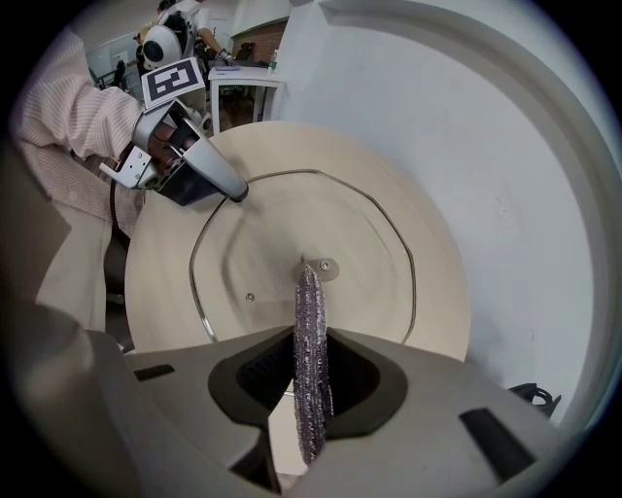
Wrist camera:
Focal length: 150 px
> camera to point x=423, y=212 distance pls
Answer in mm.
About 470 millimeters from the camera.
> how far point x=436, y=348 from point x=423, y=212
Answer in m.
approx 0.455 meters
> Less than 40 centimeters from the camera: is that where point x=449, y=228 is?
No.
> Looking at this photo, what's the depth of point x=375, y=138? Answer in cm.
Depth: 66.8 centimeters.
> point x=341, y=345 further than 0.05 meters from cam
Yes.
